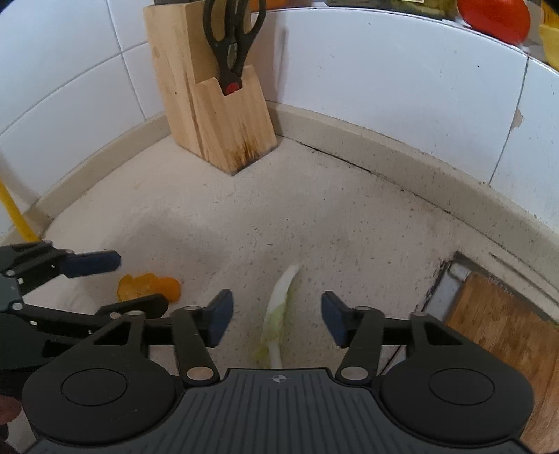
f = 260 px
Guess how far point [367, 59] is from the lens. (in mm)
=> 189 millimetres
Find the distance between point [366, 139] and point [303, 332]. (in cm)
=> 18.8 centimetres
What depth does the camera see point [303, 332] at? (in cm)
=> 16.3 centimetres
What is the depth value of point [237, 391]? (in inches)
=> 2.0 inches
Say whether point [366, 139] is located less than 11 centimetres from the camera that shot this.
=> no
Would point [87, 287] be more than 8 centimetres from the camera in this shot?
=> yes
